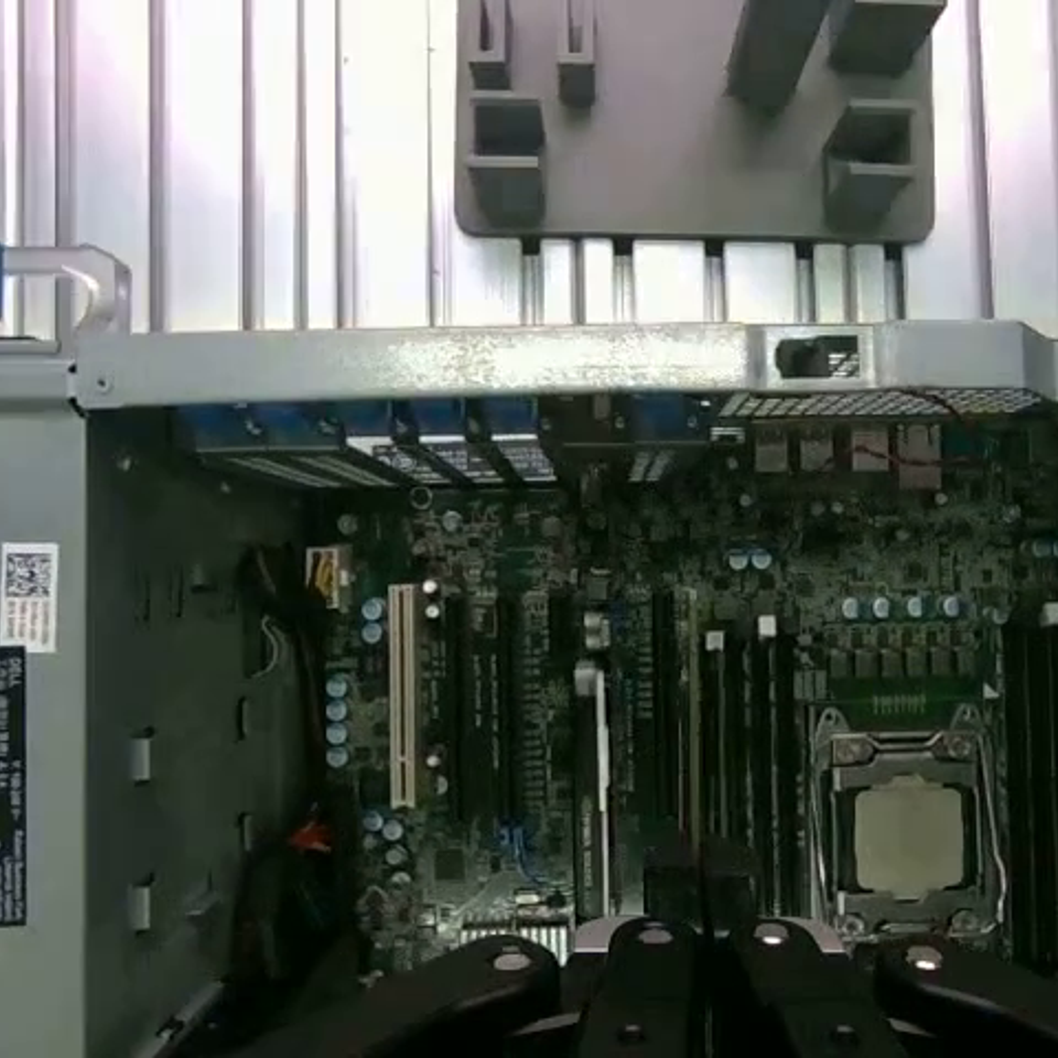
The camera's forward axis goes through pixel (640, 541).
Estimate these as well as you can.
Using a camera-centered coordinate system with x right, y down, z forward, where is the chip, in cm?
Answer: (10.7, 11.8, 34.5)
